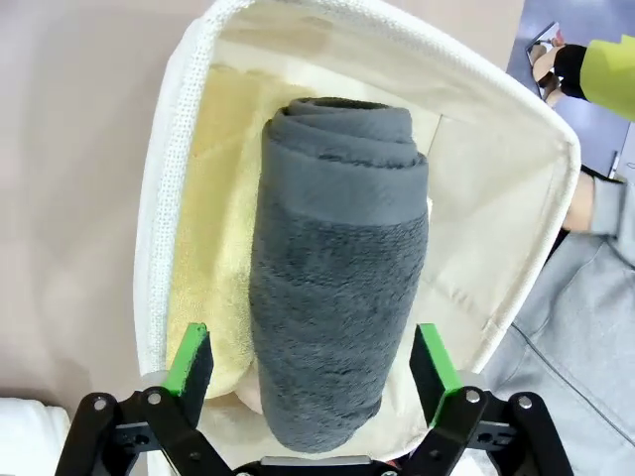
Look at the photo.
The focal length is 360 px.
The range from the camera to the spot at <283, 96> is 8.5 inches.
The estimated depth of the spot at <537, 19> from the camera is 47.0 inches.
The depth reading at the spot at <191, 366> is 4.5 inches.
